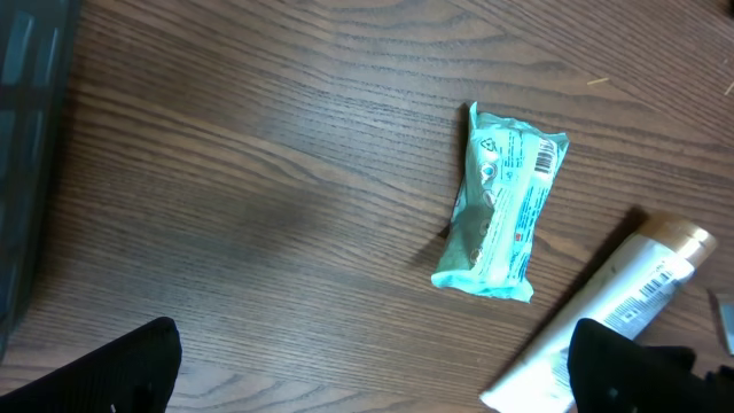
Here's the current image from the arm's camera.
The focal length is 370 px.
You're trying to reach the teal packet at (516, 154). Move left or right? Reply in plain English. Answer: Relative to my fingers, the teal packet at (516, 154) is on my right.
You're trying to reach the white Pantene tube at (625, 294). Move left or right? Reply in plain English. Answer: Relative to my fingers, the white Pantene tube at (625, 294) is on my right.
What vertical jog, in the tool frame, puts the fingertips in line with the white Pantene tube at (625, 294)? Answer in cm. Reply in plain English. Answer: The up/down offset of the white Pantene tube at (625, 294) from the tool axis, in gripper coordinates, is 11.3 cm down.
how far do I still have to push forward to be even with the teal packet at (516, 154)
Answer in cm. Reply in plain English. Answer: Moving straight along its axis, the tool tip reaches the level of the teal packet at (516, 154) after 16.1 cm.
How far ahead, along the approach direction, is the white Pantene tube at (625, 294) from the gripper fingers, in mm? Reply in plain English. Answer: The approach depth from the fingertips to the white Pantene tube at (625, 294) is about 156 mm.
